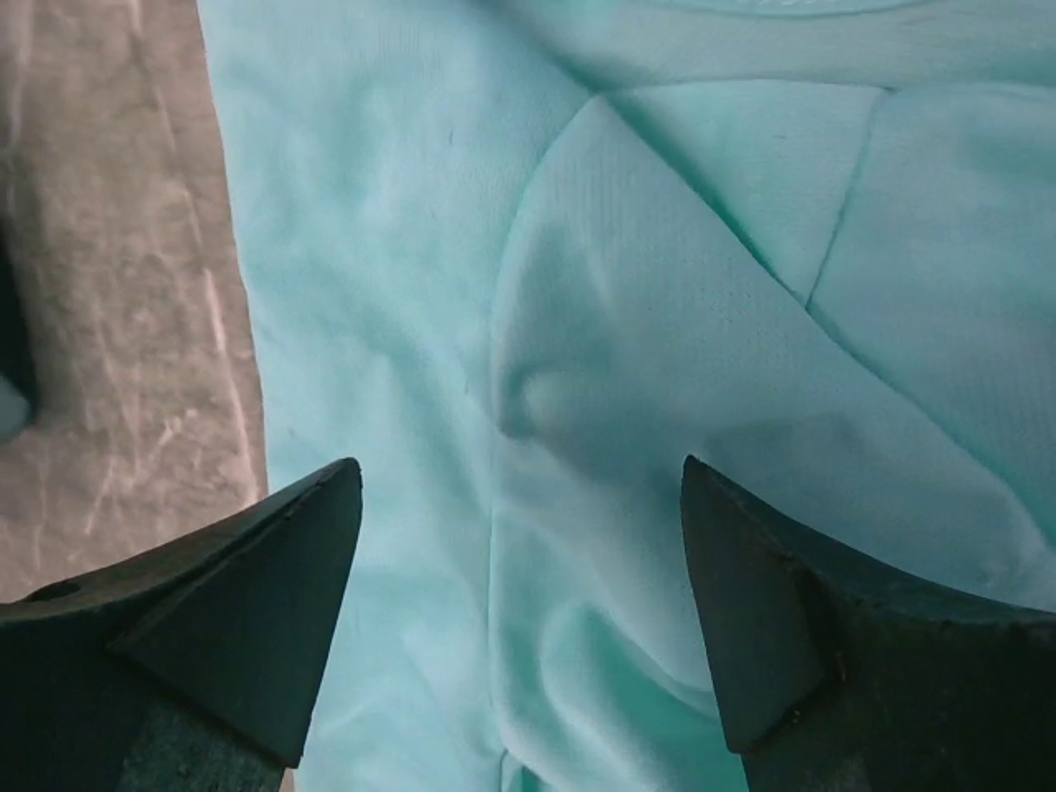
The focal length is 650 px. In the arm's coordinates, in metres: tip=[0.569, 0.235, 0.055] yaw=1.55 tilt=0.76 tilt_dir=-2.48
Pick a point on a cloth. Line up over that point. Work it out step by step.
Cloth: at (566, 246)
Going straight down, the gripper lands at: (555, 447)
Error right in the image ≈ 0.003 m
Error up in the image ≈ 0.049 m
Image right, in the arm's axes = (cos(yaw), sin(yaw)) = (cos(1.55), sin(1.55)) = (0.021, 1.000)
Image up, in the arm's axes = (-sin(yaw), cos(yaw)) = (-1.000, 0.021)
Move = error right · image right + error up · image up = 0.003 · (0.021, 1.000) + 0.049 · (-1.000, 0.021) = (-0.049, 0.004) m
Target = tip + move = (0.569, 0.235) + (-0.049, 0.004) = (0.520, 0.239) m
Length of the move = √((-0.049)² + 0.004²) = 0.049 m
Lined up already (within 0.02 m)? 0.049 ≥ 0.02, so no
